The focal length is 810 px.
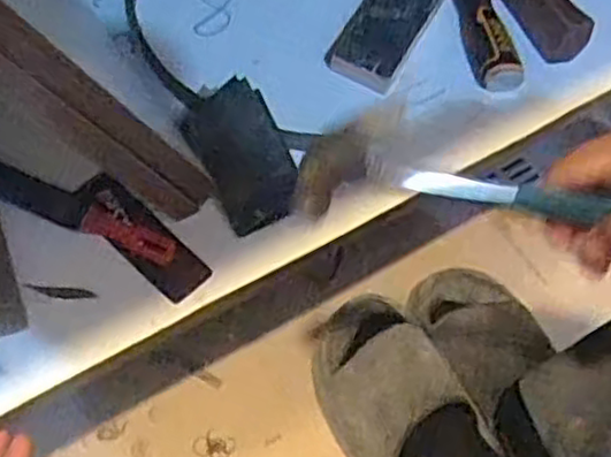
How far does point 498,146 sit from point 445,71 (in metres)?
0.096

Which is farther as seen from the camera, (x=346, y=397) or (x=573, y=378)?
(x=346, y=397)

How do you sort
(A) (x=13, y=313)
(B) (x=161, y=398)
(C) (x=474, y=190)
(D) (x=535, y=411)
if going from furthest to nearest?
(B) (x=161, y=398)
(D) (x=535, y=411)
(A) (x=13, y=313)
(C) (x=474, y=190)

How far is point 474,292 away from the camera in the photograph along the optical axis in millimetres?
808

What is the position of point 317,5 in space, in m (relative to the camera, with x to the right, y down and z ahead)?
(0.012, -0.228, 0.831)

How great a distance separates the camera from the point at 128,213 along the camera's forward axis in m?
0.647

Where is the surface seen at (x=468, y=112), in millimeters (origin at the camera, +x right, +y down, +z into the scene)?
(148, -105, 743)

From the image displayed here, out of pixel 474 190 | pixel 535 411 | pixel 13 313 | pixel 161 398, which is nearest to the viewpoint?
pixel 474 190

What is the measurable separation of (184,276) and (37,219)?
0.126 m

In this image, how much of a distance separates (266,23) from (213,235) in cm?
24.6

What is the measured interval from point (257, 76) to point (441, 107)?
18.1 centimetres

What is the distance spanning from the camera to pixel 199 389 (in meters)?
0.760

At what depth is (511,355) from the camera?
740 millimetres

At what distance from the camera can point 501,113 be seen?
74.8 cm

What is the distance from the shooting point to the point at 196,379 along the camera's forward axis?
0.765 meters

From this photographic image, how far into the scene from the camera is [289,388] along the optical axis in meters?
0.767

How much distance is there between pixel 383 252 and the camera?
831mm

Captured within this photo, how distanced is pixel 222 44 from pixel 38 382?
0.373m

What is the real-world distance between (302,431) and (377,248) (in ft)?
0.661

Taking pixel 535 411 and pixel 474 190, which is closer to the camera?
pixel 474 190

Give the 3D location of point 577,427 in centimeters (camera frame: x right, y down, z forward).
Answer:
(21.2, 15.6, 64.3)

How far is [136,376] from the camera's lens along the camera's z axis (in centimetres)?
75.4
